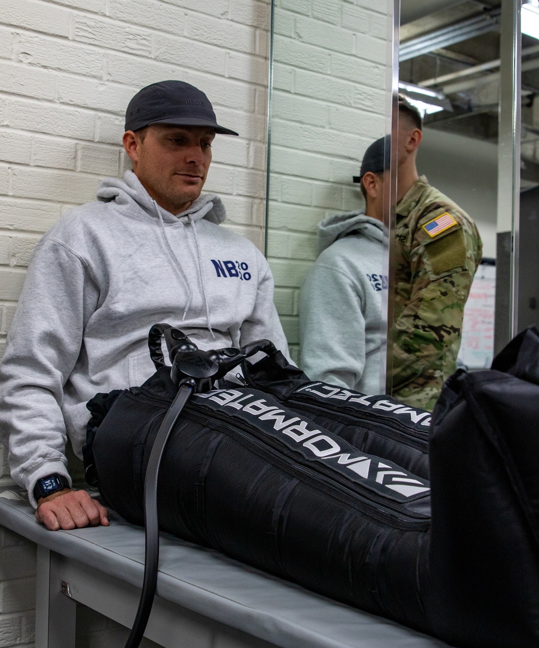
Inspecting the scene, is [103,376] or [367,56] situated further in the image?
[367,56]

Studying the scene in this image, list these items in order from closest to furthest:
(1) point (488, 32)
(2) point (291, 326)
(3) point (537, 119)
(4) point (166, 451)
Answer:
1. (4) point (166, 451)
2. (2) point (291, 326)
3. (1) point (488, 32)
4. (3) point (537, 119)

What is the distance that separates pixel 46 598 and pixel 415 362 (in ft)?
3.24

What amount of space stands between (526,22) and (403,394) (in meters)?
1.12

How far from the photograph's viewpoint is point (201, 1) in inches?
73.3

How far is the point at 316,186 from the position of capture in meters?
1.94

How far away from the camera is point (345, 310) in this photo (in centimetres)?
180

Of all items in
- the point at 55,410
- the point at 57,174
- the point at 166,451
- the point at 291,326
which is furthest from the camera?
the point at 291,326

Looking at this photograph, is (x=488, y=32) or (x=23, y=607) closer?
(x=23, y=607)

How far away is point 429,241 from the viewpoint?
67.2 inches

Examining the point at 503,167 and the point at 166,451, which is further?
the point at 503,167

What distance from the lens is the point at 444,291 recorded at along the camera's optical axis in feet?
5.63

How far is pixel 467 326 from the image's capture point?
5164 millimetres

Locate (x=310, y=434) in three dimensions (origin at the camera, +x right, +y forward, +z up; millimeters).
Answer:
(58, 960, -156)

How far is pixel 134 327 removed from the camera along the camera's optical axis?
148cm

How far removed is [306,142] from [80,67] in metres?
0.64

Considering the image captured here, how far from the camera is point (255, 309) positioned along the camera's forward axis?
1713 millimetres

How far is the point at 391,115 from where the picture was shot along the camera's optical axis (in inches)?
64.1

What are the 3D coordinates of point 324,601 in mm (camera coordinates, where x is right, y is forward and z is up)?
(64, 799, -327)

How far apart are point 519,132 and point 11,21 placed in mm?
1311

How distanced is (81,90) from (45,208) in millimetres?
307

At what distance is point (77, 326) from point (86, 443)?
0.27m

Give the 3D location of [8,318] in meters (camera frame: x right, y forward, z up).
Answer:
(-0.59, 1.54, 0.01)
